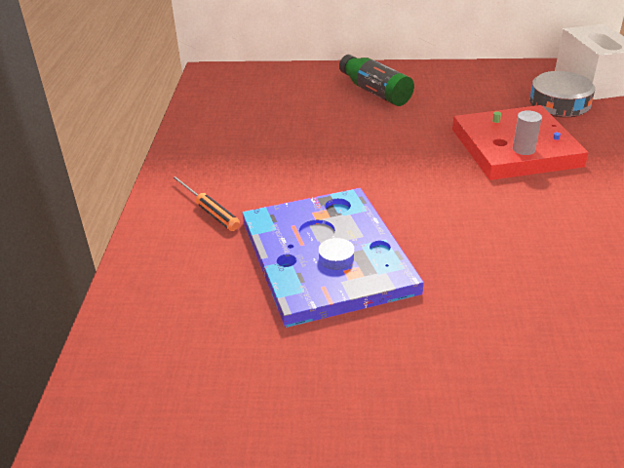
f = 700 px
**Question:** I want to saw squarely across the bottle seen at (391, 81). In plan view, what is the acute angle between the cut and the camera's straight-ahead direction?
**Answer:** 53 degrees

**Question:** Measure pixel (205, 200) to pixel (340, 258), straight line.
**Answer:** 7.9 inches

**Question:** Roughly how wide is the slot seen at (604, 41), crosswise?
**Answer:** 1.2 inches

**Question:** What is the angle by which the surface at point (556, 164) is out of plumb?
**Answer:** 0 degrees

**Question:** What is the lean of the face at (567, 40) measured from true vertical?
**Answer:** 1 degree

